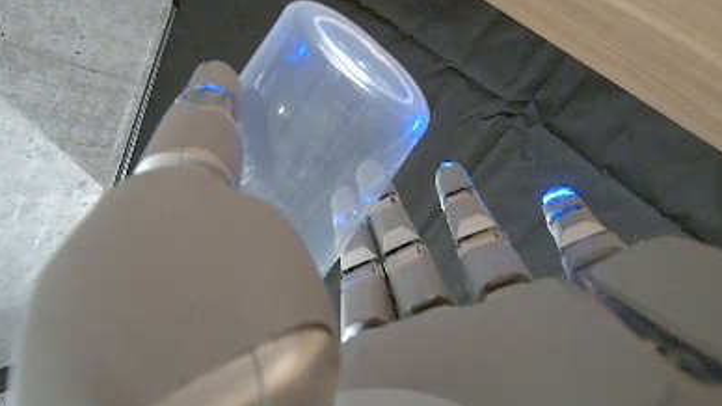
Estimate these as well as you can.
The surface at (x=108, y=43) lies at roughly 834 mm from the camera.
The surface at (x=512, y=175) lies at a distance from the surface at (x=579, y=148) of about 84 mm.
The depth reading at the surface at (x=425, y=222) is 657 mm.
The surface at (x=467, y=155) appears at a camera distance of 612 mm.
